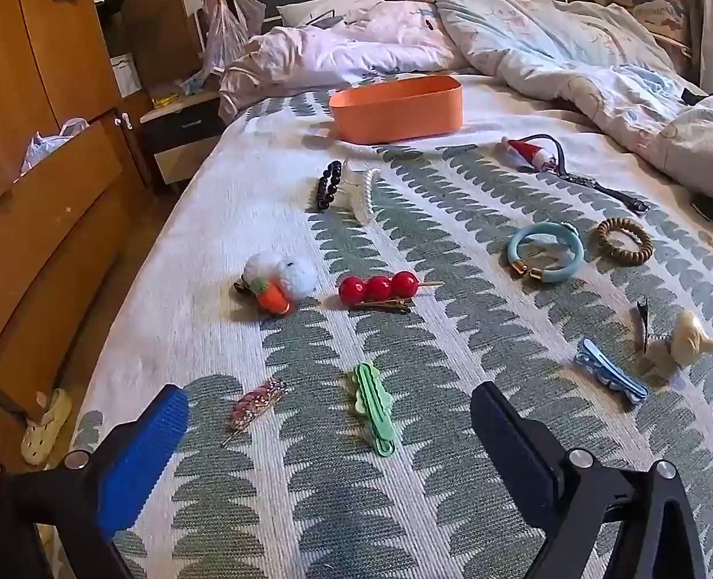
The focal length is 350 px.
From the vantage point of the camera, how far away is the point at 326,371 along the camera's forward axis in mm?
208

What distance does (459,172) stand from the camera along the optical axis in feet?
1.266

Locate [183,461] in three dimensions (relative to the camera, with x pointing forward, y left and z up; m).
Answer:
(0.163, 0.094, -0.097)

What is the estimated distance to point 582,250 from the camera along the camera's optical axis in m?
0.231

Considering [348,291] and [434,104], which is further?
[434,104]

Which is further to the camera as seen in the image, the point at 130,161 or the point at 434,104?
the point at 130,161

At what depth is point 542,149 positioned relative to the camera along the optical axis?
348mm

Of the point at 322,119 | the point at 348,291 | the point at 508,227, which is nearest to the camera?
the point at 348,291

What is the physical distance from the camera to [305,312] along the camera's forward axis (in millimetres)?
249

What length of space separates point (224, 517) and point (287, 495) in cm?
3.4

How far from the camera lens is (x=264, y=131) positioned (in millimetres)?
591

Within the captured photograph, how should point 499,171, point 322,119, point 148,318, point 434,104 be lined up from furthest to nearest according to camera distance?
1. point 322,119
2. point 434,104
3. point 499,171
4. point 148,318

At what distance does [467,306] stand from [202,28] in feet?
5.958

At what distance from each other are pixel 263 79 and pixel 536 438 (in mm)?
1030

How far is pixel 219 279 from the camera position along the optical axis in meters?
0.279

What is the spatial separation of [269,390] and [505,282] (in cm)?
18.3

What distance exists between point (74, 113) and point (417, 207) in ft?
4.350

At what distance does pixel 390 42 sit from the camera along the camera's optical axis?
2.902 ft

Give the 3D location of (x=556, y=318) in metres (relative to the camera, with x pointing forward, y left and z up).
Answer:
(0.216, -0.139, -0.020)

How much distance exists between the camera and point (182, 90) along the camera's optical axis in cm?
137.9

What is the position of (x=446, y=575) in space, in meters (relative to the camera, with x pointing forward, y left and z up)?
(0.110, -0.042, -0.121)

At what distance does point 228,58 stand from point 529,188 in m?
1.244

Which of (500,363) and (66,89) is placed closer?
(500,363)
